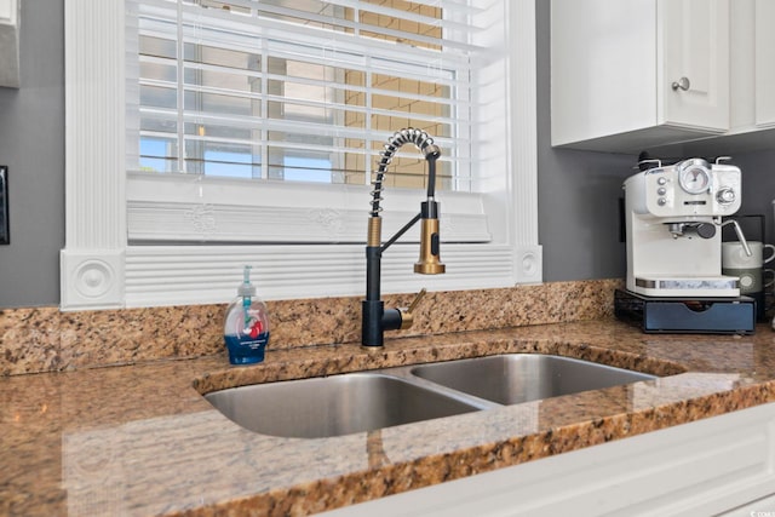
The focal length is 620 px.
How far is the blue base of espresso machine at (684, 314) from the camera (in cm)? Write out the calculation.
Endpoints: (613, 308), (756, 318)
Real size ≈ 36.9 cm
Size in pixels = √((756 − 613)² + (318 − 308)²) = 143 px
Depth = focal length × real size / size in pixels = 620 × 36.9 / 143 = 160.0 cm
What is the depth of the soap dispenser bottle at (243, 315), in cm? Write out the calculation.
Endpoints: (246, 265), (246, 364)
Real size ≈ 19.8 cm
Size in pixels = 364 − 265 = 99 px
Depth = focal length × real size / size in pixels = 620 × 19.8 / 99 = 124.0 cm
